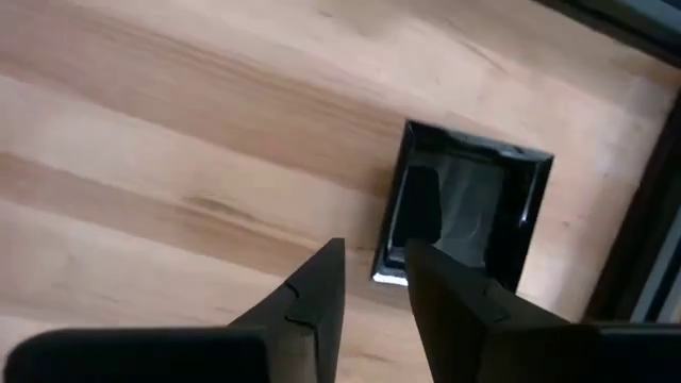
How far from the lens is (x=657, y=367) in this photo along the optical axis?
0.035 metres

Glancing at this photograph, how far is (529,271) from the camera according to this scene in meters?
0.157

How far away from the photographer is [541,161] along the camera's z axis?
0.135 m

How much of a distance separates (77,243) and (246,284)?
65 millimetres

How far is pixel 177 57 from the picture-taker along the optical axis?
0.124 meters

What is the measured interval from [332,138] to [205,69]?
2.09 inches

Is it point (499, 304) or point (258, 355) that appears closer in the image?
point (258, 355)

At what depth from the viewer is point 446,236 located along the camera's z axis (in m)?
0.143

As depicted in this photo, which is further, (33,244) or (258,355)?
(33,244)

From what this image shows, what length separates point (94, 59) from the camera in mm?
121

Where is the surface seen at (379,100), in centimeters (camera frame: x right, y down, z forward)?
(1.4, -3.7, 13.6)

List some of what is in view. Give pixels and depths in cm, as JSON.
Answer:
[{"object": "square plate", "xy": [467, 213], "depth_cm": 14.3}]

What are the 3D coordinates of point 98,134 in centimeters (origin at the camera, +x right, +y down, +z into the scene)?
(-9.0, -2.1, 12.4)

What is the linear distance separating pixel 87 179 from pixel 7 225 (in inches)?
1.31

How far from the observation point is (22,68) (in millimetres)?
118

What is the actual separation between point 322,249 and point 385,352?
85 millimetres

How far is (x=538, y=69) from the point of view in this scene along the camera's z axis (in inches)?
5.61
